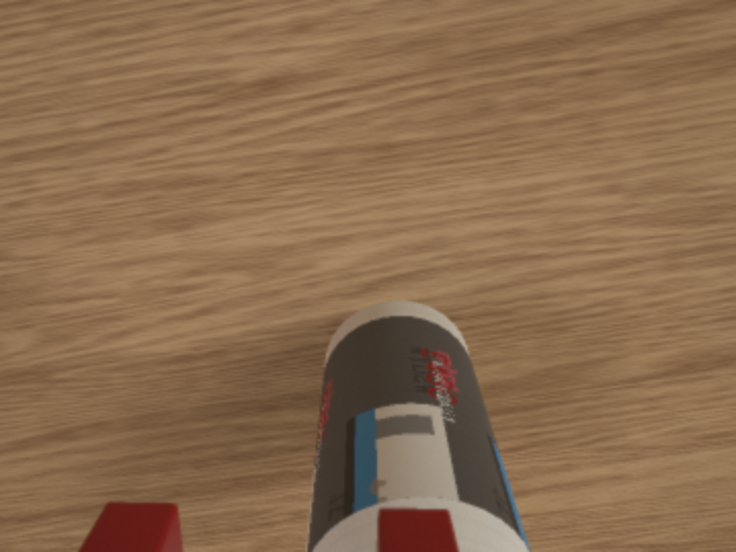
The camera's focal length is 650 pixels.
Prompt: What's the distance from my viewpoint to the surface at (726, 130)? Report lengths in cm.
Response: Looks like 25.3 cm.

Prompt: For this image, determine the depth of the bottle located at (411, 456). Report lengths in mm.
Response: 182 mm from the camera.

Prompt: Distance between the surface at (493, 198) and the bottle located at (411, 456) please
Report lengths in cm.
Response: About 12.1 cm.

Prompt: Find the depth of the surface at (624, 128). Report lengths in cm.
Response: I'd say 25.2 cm.

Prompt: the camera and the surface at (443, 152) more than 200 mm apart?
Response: yep

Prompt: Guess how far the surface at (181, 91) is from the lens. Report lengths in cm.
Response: Roughly 24.6 cm.

